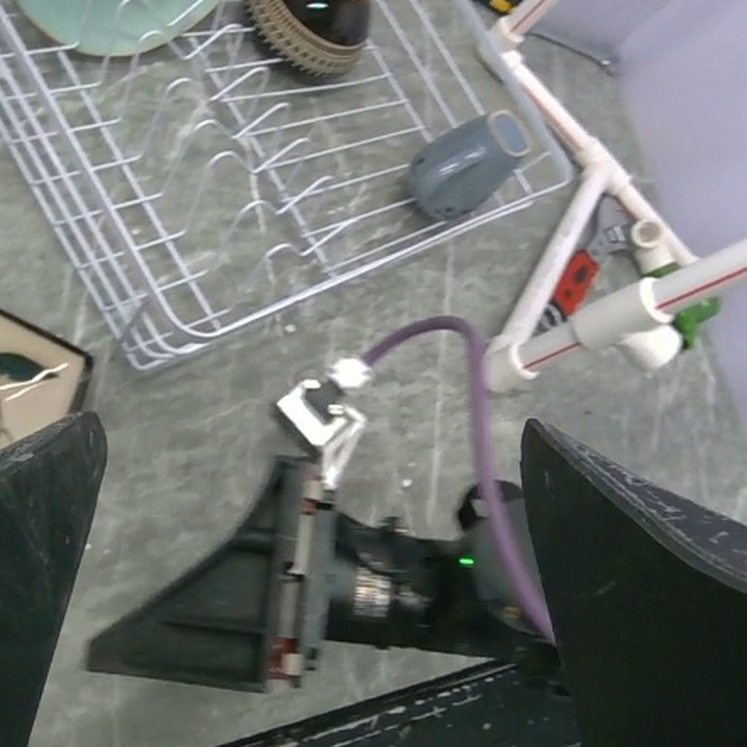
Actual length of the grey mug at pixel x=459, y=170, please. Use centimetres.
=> 10.4
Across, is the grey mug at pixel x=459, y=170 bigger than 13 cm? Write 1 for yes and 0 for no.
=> 0
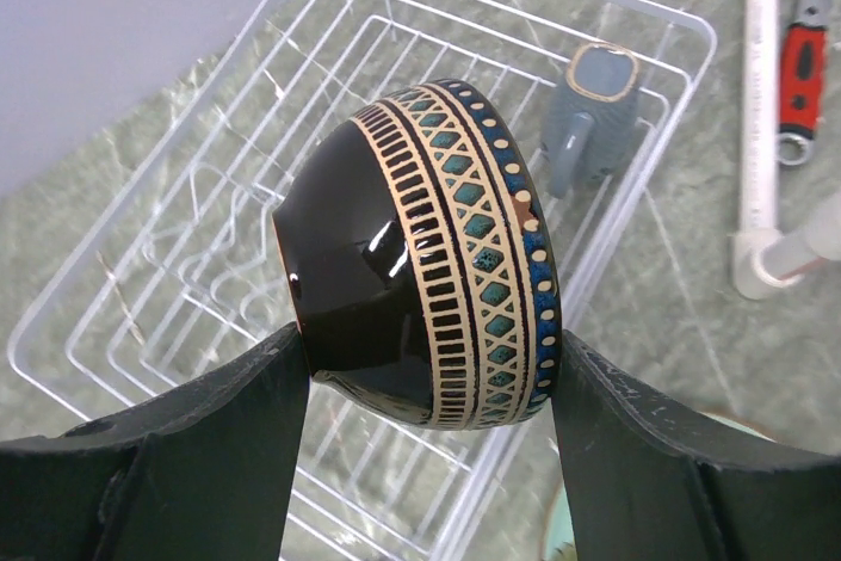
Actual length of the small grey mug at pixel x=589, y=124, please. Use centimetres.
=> 9.7
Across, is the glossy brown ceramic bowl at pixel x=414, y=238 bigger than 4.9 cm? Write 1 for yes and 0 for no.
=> 1
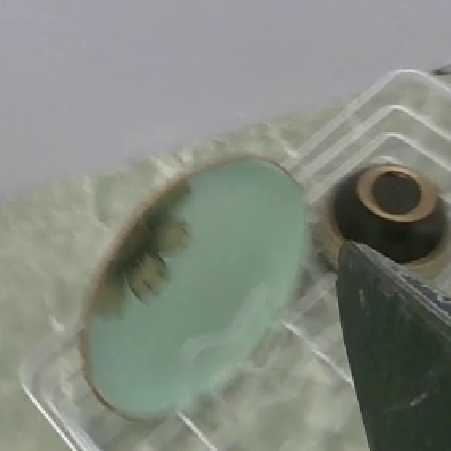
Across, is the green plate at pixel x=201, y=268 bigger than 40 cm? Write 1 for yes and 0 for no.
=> 0
